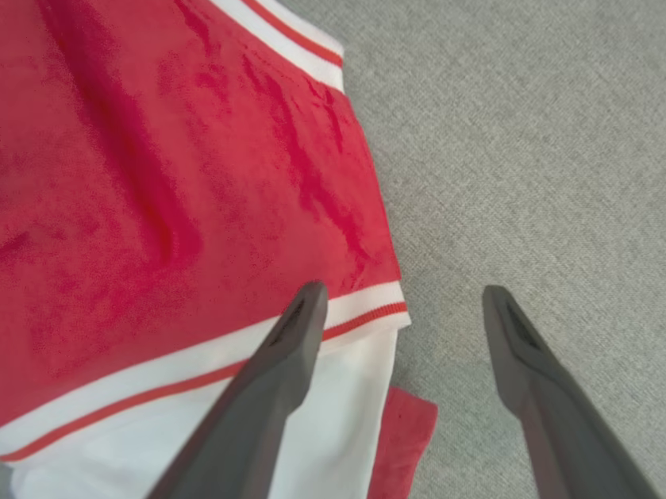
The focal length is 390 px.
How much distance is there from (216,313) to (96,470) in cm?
6.5

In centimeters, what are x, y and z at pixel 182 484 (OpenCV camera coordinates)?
(-2.2, 3.4, 5.8)

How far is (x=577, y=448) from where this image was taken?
59mm

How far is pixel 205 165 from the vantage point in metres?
0.139

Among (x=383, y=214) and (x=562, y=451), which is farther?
(x=383, y=214)

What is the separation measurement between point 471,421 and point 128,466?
12.7 cm

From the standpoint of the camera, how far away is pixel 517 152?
0.153 metres

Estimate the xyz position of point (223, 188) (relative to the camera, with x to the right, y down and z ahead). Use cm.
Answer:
(-3.7, -2.1, 13.9)

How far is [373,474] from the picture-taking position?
0.136 metres

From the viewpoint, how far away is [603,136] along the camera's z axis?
15.6 centimetres

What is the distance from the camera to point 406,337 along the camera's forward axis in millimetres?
153

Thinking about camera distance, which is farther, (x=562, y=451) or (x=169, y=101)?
(x=169, y=101)

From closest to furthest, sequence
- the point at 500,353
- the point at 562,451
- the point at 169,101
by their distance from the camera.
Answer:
1. the point at 562,451
2. the point at 500,353
3. the point at 169,101

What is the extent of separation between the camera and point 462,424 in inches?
6.10

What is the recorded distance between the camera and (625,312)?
0.514 ft

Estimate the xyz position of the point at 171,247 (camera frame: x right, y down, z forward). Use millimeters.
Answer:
(-54, -1, 140)

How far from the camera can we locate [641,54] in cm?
15.9

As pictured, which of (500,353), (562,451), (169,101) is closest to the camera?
(562,451)

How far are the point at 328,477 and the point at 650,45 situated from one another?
0.754ft

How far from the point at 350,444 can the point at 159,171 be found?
0.370 feet

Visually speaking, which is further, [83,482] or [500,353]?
[83,482]

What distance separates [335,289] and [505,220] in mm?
76

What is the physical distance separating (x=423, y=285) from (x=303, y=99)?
8.2 cm
